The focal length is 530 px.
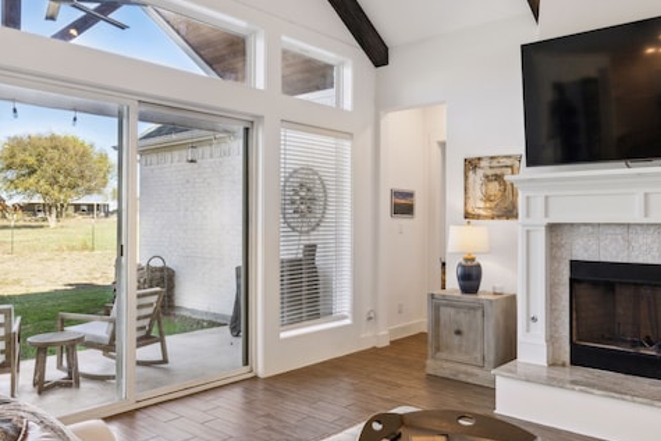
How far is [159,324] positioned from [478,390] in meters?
2.55

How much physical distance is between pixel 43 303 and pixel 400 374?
2787mm

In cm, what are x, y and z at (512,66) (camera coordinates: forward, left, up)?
(468, -165, 139)

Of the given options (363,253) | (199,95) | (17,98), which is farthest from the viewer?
(363,253)

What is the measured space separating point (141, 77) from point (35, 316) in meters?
1.74

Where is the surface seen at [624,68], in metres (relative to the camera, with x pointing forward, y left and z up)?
(3.45, -1.98, 1.03)

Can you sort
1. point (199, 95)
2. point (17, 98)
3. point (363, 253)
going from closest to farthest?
point (17, 98) → point (199, 95) → point (363, 253)

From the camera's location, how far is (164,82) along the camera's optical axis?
13.2 ft

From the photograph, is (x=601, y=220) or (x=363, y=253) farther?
(x=363, y=253)

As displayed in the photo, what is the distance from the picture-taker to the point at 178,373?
14.0 feet

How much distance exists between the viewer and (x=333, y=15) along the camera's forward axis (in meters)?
5.30

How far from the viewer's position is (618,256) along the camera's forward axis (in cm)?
363

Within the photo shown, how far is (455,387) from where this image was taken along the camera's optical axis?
168 inches

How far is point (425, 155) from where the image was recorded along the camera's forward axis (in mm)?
6557

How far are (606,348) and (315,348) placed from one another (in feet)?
8.46

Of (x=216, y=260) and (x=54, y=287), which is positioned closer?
(x=54, y=287)

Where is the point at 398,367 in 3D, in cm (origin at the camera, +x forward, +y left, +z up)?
(488, -63, -136)

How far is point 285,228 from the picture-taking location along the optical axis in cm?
498

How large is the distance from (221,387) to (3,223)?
6.54ft

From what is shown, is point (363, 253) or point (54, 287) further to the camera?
point (363, 253)

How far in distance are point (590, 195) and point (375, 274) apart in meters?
2.66

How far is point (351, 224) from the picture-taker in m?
5.50

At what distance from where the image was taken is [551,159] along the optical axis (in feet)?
12.6
